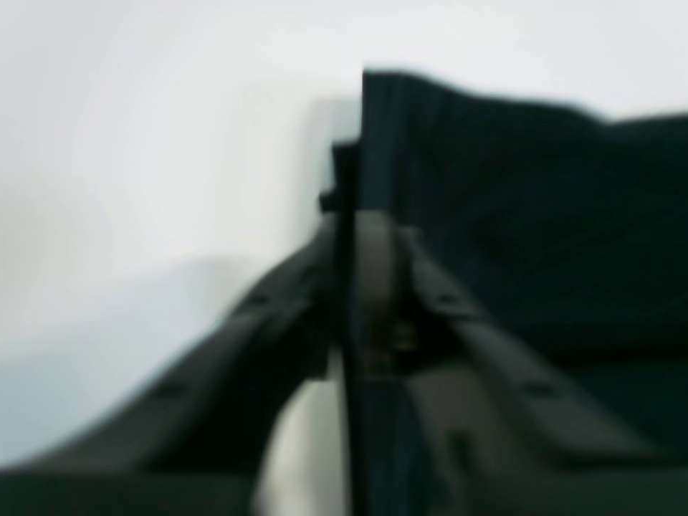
[INFO] depth to pixel (246, 228): 171 mm
[INFO] pixel (156, 80) range from camera: 181 mm
[INFO] pixel (556, 52) camera range: 170 mm
